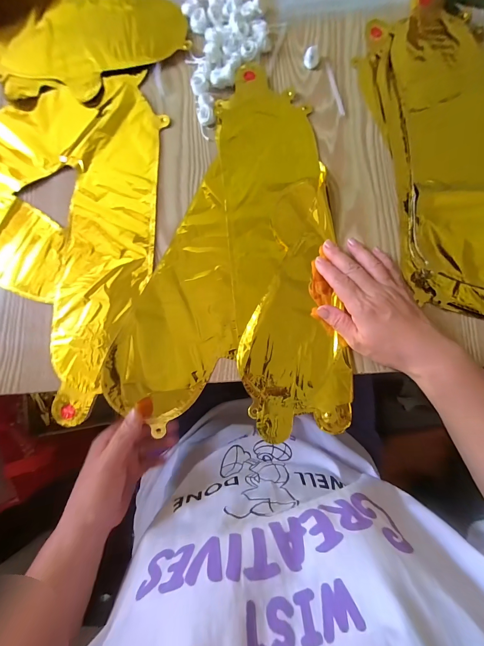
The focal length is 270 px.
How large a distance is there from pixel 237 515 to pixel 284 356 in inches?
6.19

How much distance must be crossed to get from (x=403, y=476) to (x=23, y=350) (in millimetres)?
898

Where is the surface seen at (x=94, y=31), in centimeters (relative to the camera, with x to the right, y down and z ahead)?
(-19.4, -38.3, 35.8)

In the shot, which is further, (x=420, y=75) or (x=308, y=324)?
(x=420, y=75)

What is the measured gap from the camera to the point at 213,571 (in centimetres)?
18.1

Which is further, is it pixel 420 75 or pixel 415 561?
pixel 420 75

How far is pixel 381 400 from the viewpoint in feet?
2.549

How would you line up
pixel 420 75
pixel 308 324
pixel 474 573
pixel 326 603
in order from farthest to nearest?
pixel 420 75 > pixel 308 324 > pixel 474 573 > pixel 326 603

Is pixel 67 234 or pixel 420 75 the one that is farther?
pixel 420 75

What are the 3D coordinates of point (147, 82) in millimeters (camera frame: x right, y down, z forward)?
(-123, -313, 354)

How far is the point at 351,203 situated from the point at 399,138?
11.6 cm

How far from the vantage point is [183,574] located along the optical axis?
0.603 feet

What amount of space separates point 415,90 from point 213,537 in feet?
1.808

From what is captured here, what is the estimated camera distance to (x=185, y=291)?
318 mm

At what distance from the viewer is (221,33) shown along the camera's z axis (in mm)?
351

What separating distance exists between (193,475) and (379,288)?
30.9 centimetres

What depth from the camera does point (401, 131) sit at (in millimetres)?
357

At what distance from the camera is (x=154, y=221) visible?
33.0cm

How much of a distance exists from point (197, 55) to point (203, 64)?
0.030 metres

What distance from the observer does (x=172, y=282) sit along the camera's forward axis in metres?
0.318

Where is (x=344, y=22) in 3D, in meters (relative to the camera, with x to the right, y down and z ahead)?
(0.141, -0.414, 0.375)

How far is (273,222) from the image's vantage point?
32.8 centimetres

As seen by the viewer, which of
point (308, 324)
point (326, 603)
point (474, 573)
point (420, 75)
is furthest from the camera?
point (420, 75)
